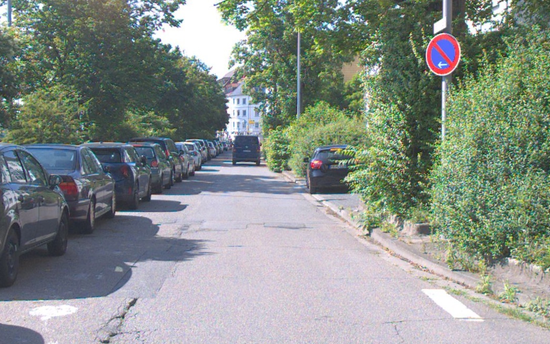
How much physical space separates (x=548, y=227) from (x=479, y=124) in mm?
1982

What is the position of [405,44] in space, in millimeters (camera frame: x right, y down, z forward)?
(2059, -1930, 13484)

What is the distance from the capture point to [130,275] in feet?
32.8

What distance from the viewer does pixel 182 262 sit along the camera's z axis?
11.1 m

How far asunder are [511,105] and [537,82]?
409 millimetres

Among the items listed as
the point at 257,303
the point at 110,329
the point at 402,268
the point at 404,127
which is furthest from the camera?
the point at 404,127

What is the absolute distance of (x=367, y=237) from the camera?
1452 centimetres

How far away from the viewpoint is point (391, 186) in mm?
14495

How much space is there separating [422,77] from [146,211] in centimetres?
778

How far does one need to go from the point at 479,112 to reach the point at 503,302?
136 inches

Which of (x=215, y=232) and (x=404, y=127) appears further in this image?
(x=215, y=232)

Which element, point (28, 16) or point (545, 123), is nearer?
point (545, 123)

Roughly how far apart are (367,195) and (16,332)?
9913 millimetres

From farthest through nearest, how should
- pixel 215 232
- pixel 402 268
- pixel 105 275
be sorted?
1. pixel 215 232
2. pixel 402 268
3. pixel 105 275

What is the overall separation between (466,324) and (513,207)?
270 cm

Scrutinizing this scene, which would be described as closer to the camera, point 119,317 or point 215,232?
point 119,317

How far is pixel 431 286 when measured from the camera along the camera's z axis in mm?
9252

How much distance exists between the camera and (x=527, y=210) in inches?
367

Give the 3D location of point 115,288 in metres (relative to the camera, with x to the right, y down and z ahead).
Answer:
(-1.69, 1.18, 9.06)

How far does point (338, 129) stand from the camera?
35104 millimetres

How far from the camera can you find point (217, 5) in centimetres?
1738

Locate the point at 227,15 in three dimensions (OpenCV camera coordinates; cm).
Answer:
(-108, -336, 1907)

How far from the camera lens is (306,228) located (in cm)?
1564
